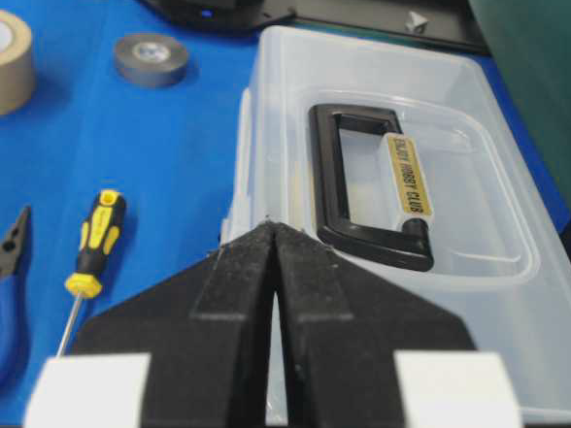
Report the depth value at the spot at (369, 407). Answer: 0.079 m
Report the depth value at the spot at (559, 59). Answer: 0.606 m
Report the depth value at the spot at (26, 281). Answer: 0.397 m
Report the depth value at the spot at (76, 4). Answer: 0.654 m
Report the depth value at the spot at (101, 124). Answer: 0.525 m
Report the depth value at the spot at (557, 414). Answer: 0.288 m
